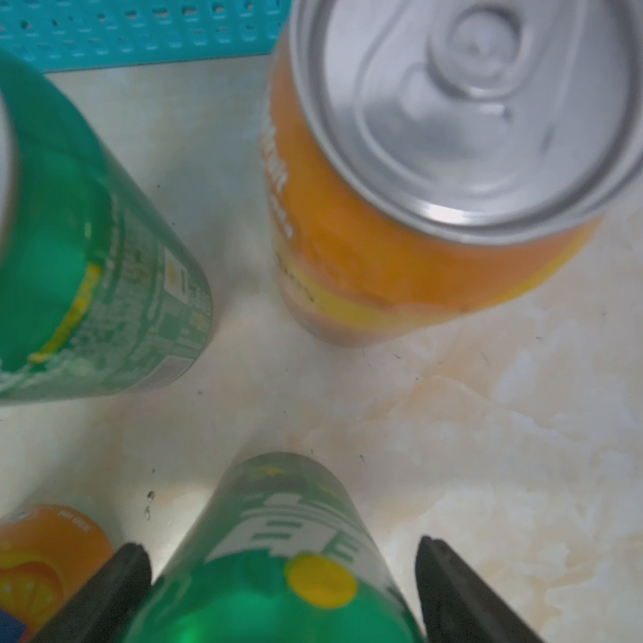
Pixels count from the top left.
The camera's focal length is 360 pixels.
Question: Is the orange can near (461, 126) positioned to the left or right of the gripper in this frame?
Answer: Right.

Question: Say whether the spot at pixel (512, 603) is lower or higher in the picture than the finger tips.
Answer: Lower.

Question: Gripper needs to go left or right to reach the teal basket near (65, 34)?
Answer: Left.

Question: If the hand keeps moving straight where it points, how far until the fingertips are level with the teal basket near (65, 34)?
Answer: 0.113 m.

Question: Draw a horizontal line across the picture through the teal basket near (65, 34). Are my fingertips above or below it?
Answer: Below.

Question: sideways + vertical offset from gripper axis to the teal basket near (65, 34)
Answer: 0.088 m to the left and 0.126 m up.

